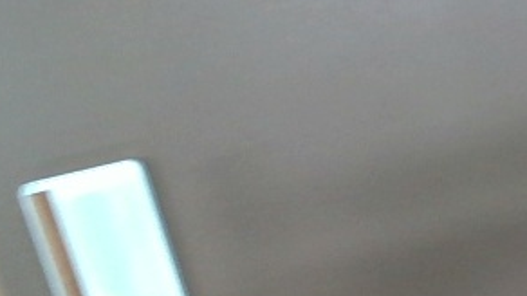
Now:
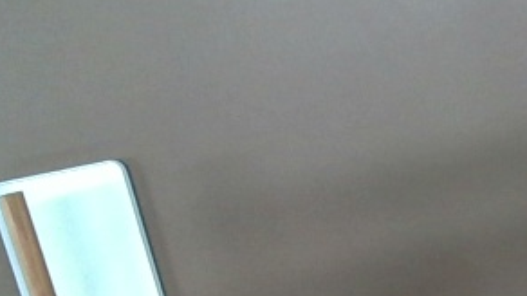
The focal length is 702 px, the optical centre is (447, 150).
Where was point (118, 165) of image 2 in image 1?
[136, 163]
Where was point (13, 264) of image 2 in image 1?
[45, 256]
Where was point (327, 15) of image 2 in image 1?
[322, 20]
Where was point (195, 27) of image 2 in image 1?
[201, 35]
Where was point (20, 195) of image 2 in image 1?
[47, 194]
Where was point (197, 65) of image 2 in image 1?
[204, 70]
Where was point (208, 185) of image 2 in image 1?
[218, 180]
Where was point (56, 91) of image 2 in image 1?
[77, 97]
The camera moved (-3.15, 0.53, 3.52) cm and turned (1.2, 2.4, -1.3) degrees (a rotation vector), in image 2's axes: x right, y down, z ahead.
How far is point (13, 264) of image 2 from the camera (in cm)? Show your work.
Match in image 1: (45, 256)
Lens distortion: too large to triangulate
Estimated depth ≈ 54.3 cm
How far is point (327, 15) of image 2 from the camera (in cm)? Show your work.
Match in image 1: (322, 20)
Lens distortion: small
With the camera's turn undone = (322, 20) rotated by (-1.2, -2.4, 1.3) degrees = (295, 31)
Shift in x = 295 - 327 = -32 px
Pixels from centre = 295 - 447 = -152 px
Depth = (focal length · move right - pixels from centre · move ahead) / shift = (702 · (-3.15) - (-152) · 3.52) / (-32) = (-2211.3 - (-535.04)) / (-32) = -1676.26 / (-32) = 52.4 cm
